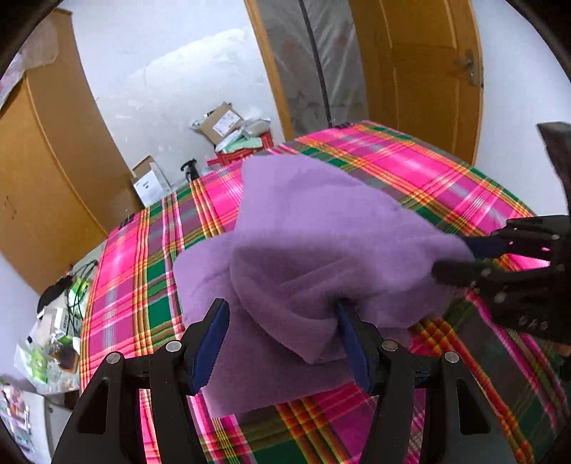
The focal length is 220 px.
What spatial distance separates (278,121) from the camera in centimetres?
115.9

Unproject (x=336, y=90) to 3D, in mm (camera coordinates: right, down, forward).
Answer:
(392, -1158, 1326)

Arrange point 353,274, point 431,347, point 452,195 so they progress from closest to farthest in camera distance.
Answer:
point 353,274 → point 431,347 → point 452,195

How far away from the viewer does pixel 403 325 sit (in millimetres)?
118

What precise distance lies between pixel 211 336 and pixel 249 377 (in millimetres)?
54

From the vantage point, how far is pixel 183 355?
6.7 centimetres

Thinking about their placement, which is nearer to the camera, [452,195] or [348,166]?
[452,195]

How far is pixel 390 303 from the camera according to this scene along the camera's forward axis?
11.2cm

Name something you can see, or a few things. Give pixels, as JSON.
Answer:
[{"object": "purple fleece garment", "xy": [303, 232]}, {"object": "wooden wardrobe", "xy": [43, 178]}, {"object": "wooden door", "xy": [421, 71]}]

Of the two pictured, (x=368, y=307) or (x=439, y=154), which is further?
(x=439, y=154)

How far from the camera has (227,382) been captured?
0.114 metres

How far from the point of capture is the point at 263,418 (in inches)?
5.00

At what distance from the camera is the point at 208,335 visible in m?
0.082

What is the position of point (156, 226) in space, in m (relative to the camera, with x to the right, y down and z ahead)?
(-0.239, -0.033, 0.358)

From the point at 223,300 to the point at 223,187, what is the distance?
31.6cm

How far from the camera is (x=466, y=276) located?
3.92 inches

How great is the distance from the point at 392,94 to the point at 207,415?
1.709m
